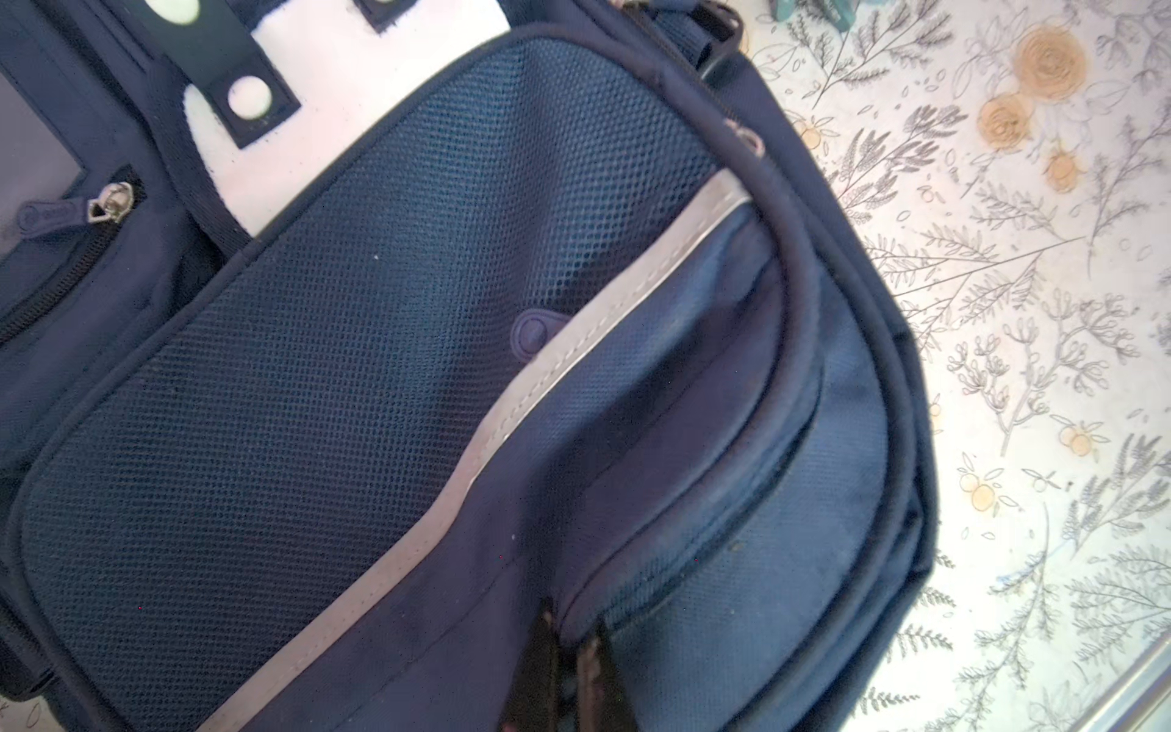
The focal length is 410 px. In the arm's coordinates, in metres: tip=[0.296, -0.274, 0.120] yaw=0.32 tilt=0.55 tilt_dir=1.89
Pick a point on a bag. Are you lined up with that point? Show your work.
Bag: at (510, 463)
Going straight down, the gripper lands at: (564, 572)
Offset right in the picture ~ -0.016 m
Offset up in the picture ~ 0.033 m
Picture right, in the arm's axes = (cos(yaw), sin(yaw)) = (cos(0.32), sin(0.32)) = (0.949, 0.315)
Picture up, in the arm's axes = (-sin(yaw), cos(yaw)) = (-0.315, 0.949)
Move = offset right * picture right + offset up * picture up = -0.016 * (0.949, 0.315) + 0.033 * (-0.315, 0.949) = (-0.026, 0.026) m
New position = tip + move = (0.296, -0.274) + (-0.026, 0.026) = (0.270, -0.248) m
Distance to move = sqrt((-0.026)**2 + 0.026**2) = 0.037 m
Lined up (within 0.02 m)? 0.037 >= 0.02, so no
